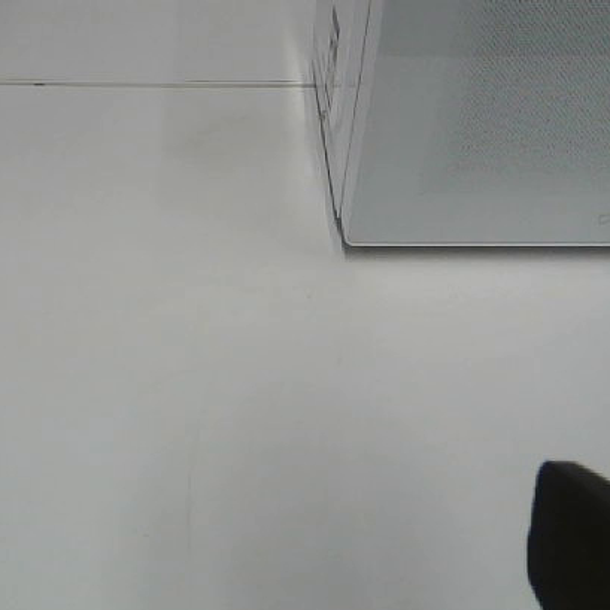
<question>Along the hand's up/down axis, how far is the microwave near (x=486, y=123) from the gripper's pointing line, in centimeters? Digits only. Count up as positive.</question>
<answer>2.7</answer>
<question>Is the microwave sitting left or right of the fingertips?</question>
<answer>right</answer>
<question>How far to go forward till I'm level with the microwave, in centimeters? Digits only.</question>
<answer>36.7</answer>
